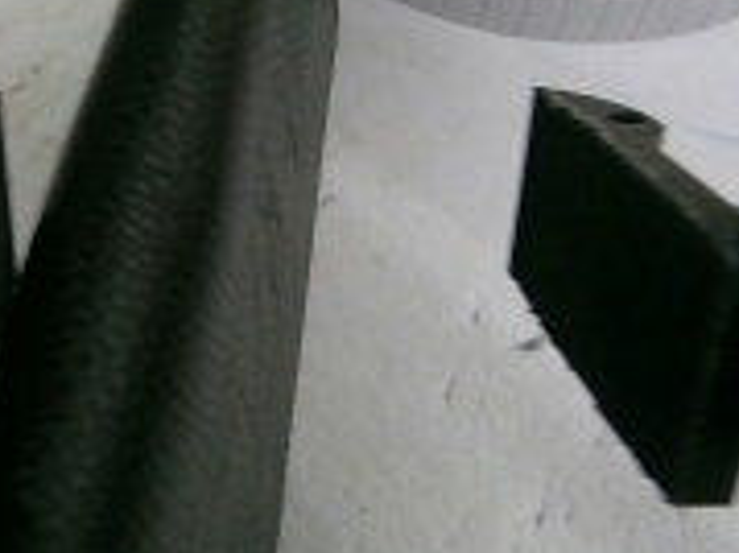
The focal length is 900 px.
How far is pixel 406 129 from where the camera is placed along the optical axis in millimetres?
224

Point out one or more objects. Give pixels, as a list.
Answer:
- black flat case [187, 224]

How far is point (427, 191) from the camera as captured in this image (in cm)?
21.4

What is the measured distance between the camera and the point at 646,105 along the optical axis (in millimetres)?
237

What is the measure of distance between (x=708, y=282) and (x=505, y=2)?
17.1 centimetres

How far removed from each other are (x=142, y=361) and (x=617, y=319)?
0.049 m

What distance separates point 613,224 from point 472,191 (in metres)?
0.117

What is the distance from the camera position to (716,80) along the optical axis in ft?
0.801

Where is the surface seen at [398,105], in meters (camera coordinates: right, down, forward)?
(0.006, -0.043, 0.228)

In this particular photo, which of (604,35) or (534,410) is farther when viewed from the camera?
(604,35)

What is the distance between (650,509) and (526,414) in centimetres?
2.6

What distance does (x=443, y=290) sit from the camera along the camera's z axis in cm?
20.0

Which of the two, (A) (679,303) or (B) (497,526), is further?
(B) (497,526)

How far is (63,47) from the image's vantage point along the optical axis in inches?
8.99

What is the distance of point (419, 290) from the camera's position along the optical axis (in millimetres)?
199

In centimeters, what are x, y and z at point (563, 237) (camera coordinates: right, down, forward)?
(2.1, -0.5, 10.9)

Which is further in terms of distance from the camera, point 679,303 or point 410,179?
point 410,179

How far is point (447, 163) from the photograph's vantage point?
22.0cm
